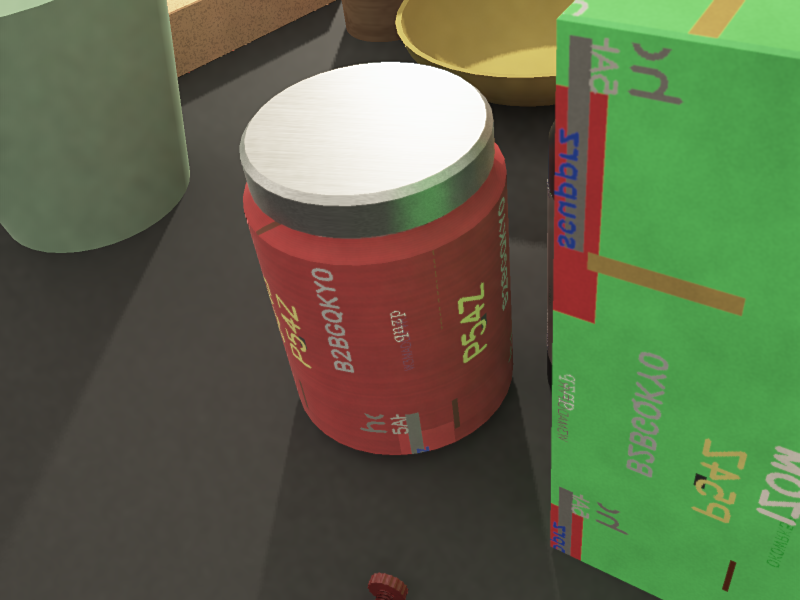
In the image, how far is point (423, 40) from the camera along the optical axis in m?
0.483

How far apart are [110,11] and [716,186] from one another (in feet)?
0.886

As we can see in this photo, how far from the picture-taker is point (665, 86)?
14.6cm

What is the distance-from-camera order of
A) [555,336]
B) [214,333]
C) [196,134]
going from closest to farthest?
[555,336]
[214,333]
[196,134]

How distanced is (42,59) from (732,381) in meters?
0.280

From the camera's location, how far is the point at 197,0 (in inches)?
20.23

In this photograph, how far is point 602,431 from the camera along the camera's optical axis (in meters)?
0.216

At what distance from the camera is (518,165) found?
42.0 centimetres

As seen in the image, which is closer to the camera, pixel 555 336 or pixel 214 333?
pixel 555 336

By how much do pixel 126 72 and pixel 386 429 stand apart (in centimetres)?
19.3

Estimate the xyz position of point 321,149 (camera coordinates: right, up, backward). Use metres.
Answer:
(-0.022, 0.043, -0.243)

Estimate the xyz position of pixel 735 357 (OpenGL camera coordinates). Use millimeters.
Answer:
(69, -12, -176)

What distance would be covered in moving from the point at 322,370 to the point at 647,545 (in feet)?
0.362

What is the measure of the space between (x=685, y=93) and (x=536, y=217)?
0.245m

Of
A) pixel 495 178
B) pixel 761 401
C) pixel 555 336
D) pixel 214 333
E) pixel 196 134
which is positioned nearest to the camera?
pixel 761 401

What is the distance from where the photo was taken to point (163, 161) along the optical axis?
0.406 m

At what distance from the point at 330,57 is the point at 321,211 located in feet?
1.061

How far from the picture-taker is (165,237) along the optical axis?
0.410 m

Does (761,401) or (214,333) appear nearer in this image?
(761,401)

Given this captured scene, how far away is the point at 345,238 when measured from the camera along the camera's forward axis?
0.235 metres

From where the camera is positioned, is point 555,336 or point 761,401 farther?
point 555,336

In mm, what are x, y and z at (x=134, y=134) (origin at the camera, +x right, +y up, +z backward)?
(-118, 74, -380)

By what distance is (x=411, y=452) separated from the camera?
293mm
